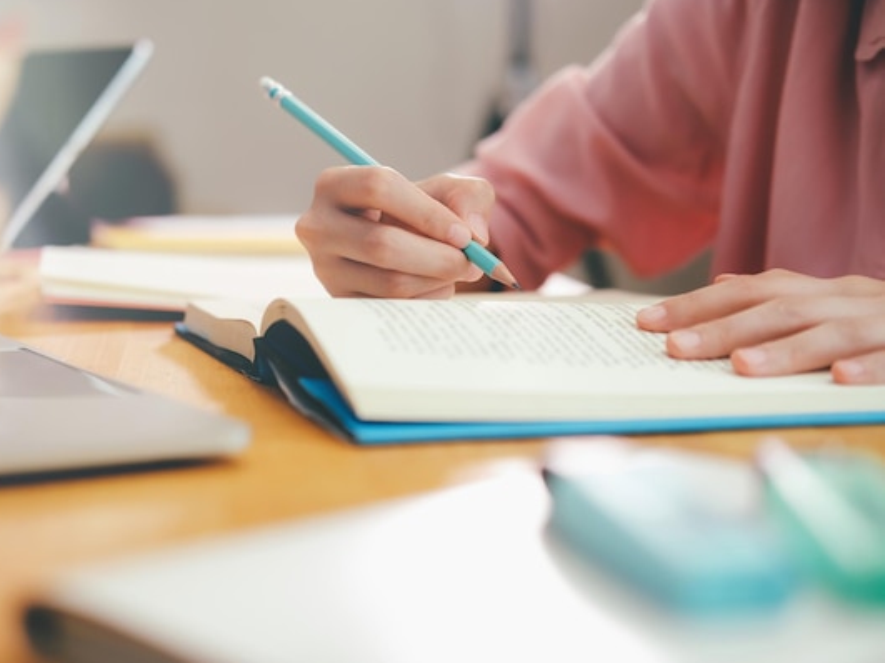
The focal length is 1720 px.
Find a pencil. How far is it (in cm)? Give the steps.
Location: (369, 160)
Edges: (262, 80), (519, 287)
Size in pixels = sqrt((519 - 262)^2 + (287 - 80)^2) = 330 px
True size: about 16.3 cm
Depth = focal length * true size / size in pixels = 1720 * 16.3 / 330 = 85.0 cm
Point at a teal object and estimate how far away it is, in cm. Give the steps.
Location: (670, 535)
Edges: (544, 475), (794, 588)
Size in pixels = sqrt((794 - 544)^2 + (588 - 475)^2) = 274 px
True size: about 8.1 cm
Depth = focal length * true size / size in pixels = 1720 * 8.1 / 274 = 50.8 cm
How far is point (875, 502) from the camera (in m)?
0.519
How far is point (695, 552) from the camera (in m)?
0.497
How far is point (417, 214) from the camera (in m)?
0.805
